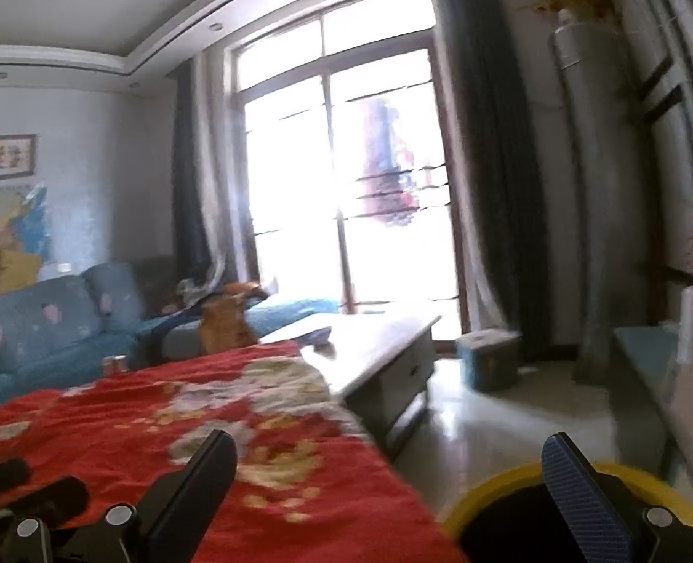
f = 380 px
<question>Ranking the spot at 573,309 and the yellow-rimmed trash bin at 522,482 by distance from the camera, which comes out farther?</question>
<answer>the spot at 573,309</answer>
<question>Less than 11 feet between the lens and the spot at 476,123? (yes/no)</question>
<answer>yes</answer>
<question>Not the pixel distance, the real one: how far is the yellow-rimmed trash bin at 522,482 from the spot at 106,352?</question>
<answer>7.5 feet</answer>
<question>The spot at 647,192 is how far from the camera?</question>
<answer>4.3 feet</answer>
